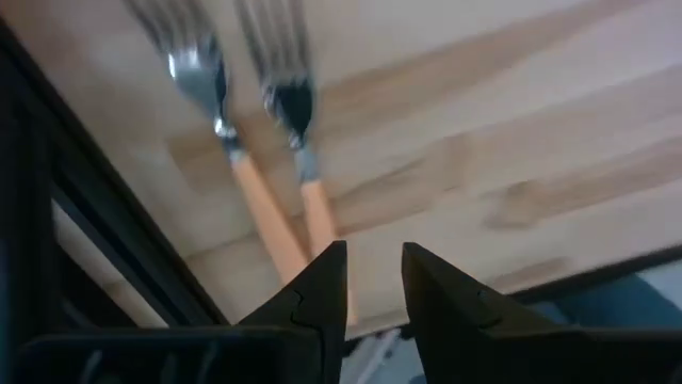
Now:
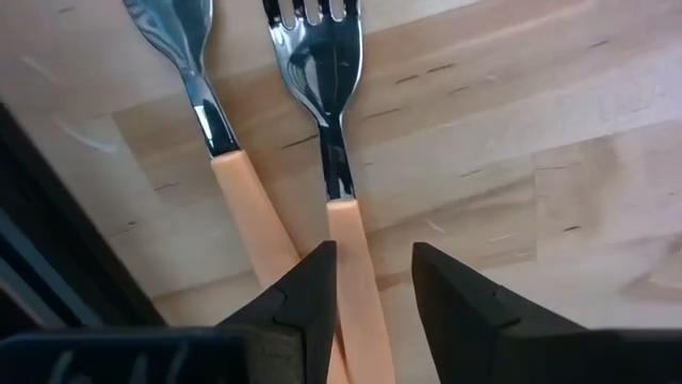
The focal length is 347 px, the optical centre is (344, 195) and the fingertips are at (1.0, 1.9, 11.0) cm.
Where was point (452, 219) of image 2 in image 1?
[377, 187]
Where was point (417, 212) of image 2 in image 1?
[355, 185]
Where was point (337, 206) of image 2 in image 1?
[308, 185]
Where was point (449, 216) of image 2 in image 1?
[375, 185]
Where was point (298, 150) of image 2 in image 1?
[281, 152]
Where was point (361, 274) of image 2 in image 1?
[324, 228]
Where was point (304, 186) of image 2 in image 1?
[286, 173]
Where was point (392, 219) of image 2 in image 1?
[341, 190]
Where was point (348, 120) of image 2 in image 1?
[312, 132]
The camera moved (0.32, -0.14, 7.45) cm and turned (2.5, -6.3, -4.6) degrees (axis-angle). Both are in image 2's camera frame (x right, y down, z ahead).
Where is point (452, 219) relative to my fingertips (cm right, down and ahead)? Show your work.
Same point in image 1: (377, 187)
Lens distortion: small
With the camera's turn undone = (377, 187) rotated by (-2.5, 6.3, 4.6) degrees = (416, 206)
Disparity in x = 416 - 452 = -36 px
Pixels from centre = 416 - 344 = 72 px
Depth = (focal length * move right - pixels from centre * move ahead) / disparity = (347 * 0.32 - 72 * 7.45) / (-36) = (111.04 - 536.4) / (-36) = -425.36 / (-36) = 11.8 cm
Right of the camera = (x - centre x) * depth / focal length = (452 - 344) * 11.8 / 347 = 3.7 cm
Down from the camera = (y - centre y) * depth / focal length = (219 - 195) * 11.8 / 347 = 0.8 cm
Offset = (right, down, depth) - fingertips = (3.7, 0.8, 11.8) - (1.0, 1.9, 11.0) = (2.7, -1.1, 0.8) cm
Is that point where the fingertips would close? maybe
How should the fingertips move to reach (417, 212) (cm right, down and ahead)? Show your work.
Same point in image 1: (355, 185)
Lens distortion: small
With the camera's turn undone = (355, 185) rotated by (-2.5, 6.3, 4.6) degrees = (394, 203)
Disparity in x = 394 - 417 = -23 px
Pixels from centre = 394 - 344 = 50 px
Depth = (focal length * move right - pixels from centre * move ahead) / disparity = (347 * 0.32 - 50 * 7.45) / (-23) = (111.04 - 372.5) / (-23) = -261.46 / (-23) = 11.4 cm
Right of the camera = (x - centre x) * depth / focal length = (417 - 344) * 11.4 / 347 = 2.4 cm
Down from the camera = (y - centre y) * depth / focal length = (212 - 195) * 11.4 / 347 = 0.6 cm
Offset = (right, down, depth) - fingertips = (2.4, 0.6, 11.4) - (1.0, 1.9, 11.0) = (1.4, -1.3, 0.4) cm
Is that point where the fingertips would close? maybe
